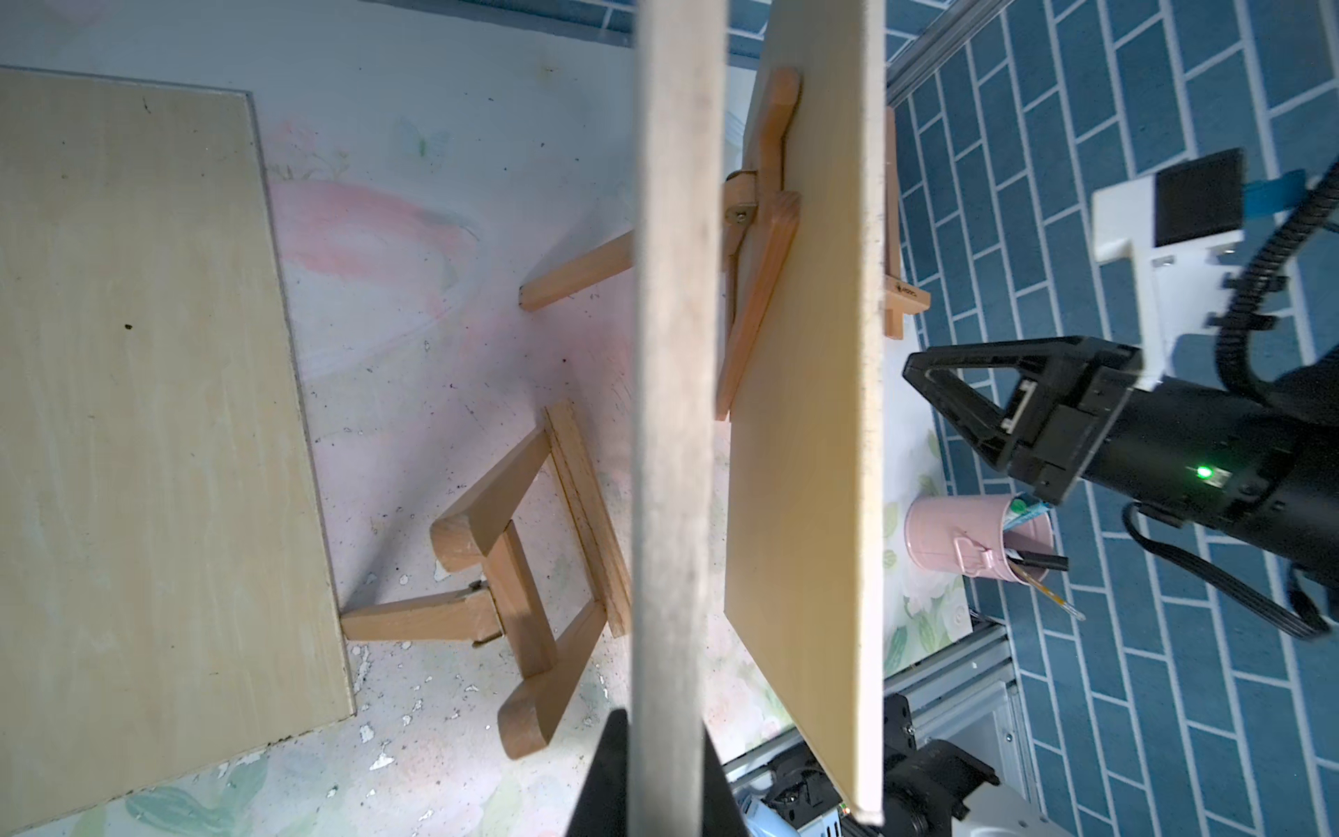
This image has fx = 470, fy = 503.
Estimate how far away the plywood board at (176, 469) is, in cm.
30.8
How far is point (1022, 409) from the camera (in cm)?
24.5
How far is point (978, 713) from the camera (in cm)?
62.8
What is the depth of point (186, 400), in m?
0.328
